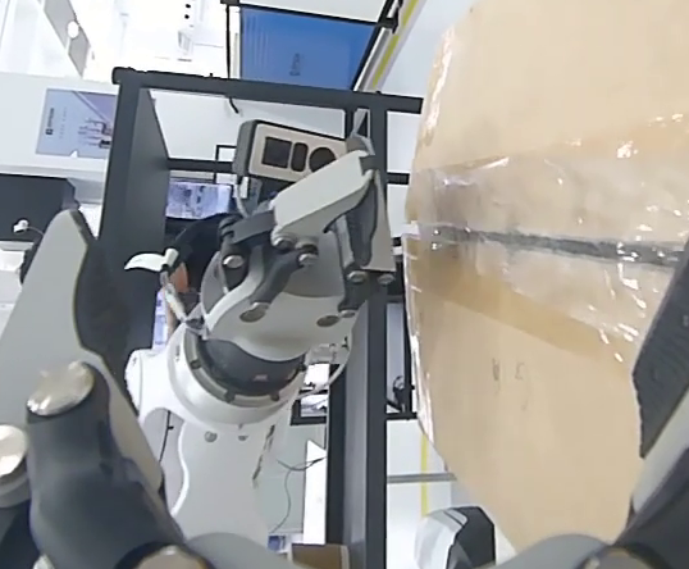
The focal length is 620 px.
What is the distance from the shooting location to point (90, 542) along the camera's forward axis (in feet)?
0.243

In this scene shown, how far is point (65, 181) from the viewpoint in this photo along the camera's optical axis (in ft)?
11.921

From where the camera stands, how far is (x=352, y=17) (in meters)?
3.310

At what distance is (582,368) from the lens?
182mm

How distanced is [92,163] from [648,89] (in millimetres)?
3864

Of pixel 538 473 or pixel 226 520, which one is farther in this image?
pixel 226 520

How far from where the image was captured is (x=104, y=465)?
81 mm

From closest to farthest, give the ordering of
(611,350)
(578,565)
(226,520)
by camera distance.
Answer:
(578,565) → (611,350) → (226,520)

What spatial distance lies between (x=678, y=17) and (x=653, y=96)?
0.020 metres

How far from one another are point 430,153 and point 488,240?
0.305ft

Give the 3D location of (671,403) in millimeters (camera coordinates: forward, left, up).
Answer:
(81, -42, -16)

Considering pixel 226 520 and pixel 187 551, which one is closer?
pixel 187 551

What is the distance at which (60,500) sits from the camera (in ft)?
0.255

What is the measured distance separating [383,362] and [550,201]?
2.064 ft

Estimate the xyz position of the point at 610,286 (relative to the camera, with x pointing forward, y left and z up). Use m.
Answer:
(0.163, -0.070, -0.003)

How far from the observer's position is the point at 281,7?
330.0 centimetres

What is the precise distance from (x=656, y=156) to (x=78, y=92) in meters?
4.022

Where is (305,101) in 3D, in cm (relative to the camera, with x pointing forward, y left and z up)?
(83.7, 5.9, 23.6)

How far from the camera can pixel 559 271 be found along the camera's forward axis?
18.9 cm

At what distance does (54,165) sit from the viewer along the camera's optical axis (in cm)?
360.0

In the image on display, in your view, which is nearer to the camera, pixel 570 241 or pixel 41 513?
pixel 41 513

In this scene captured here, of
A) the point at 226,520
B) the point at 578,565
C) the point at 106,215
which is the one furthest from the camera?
the point at 106,215
